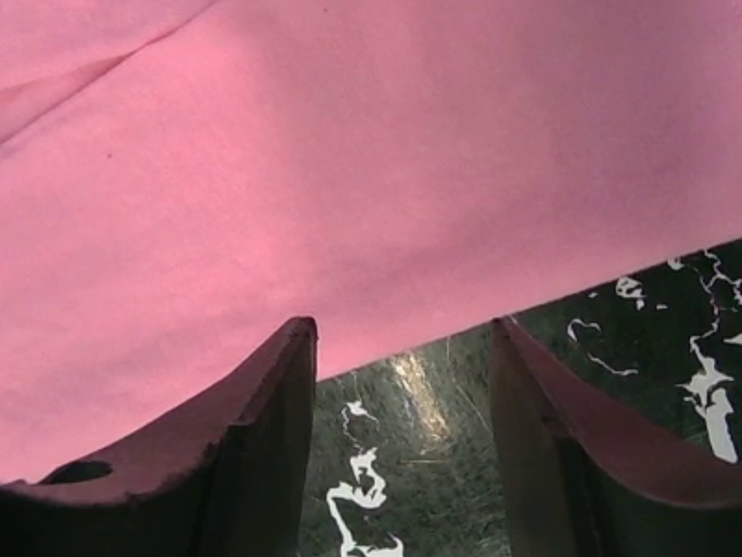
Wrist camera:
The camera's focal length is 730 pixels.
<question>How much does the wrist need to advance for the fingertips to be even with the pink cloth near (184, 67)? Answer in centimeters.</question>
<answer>7.4</answer>
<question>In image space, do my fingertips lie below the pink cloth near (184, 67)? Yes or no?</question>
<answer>Yes</answer>
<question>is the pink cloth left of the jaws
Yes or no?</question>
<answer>Yes</answer>
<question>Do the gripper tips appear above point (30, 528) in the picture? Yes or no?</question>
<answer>Yes</answer>
